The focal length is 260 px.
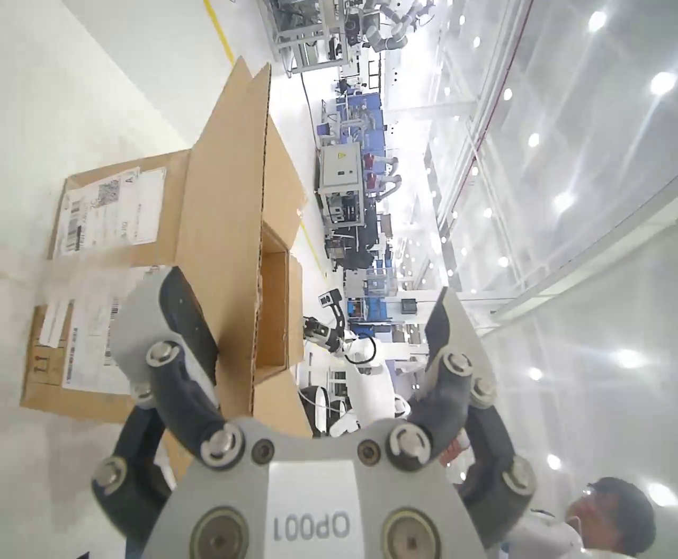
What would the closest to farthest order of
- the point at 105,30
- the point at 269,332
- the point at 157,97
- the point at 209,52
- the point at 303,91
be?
1. the point at 269,332
2. the point at 105,30
3. the point at 157,97
4. the point at 209,52
5. the point at 303,91

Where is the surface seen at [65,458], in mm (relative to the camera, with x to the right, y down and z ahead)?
(-263, 189, 232)

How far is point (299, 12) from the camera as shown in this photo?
9.649 ft

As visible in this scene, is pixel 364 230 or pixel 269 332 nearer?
pixel 269 332

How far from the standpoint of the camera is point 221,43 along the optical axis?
5.662 ft

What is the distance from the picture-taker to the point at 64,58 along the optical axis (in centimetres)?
24.8

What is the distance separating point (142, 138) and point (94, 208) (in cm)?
20.7

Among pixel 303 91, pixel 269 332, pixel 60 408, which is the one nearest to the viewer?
pixel 60 408

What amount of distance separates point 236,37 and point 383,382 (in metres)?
2.711

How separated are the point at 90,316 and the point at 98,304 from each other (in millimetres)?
12

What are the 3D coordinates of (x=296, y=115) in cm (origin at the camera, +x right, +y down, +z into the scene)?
(-37.8, -242.0, 378.0)

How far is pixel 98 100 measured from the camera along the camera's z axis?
29.5 cm

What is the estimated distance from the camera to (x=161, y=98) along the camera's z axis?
46.57 inches

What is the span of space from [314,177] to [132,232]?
4.891m

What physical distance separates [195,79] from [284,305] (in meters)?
1.699

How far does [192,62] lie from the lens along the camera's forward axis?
55.69 inches

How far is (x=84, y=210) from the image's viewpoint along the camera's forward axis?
230 mm

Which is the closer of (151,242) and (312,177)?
(151,242)

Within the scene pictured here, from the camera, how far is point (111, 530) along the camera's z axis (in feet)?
0.864

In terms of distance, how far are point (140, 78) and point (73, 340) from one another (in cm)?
140.6

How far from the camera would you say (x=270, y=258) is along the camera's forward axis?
0.510 metres

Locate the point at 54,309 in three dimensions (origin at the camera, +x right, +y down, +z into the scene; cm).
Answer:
(-23.7, 3.1, 20.9)

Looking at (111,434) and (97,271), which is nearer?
(97,271)
